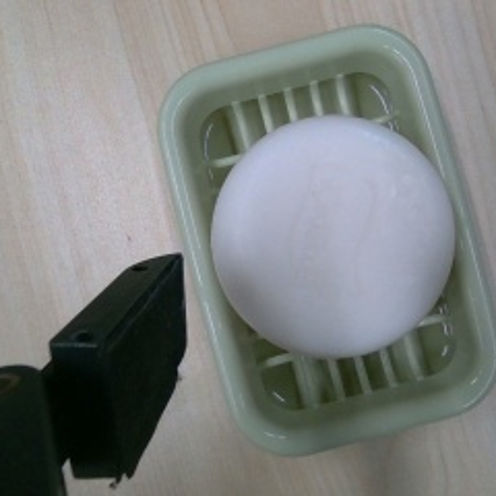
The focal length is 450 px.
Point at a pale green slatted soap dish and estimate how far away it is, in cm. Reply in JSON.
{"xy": [311, 404], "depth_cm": 15.1}
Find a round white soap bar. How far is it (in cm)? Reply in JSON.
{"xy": [333, 222], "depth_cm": 11.4}
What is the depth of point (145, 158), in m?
0.165
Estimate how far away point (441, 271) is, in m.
0.116
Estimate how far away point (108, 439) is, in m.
0.067
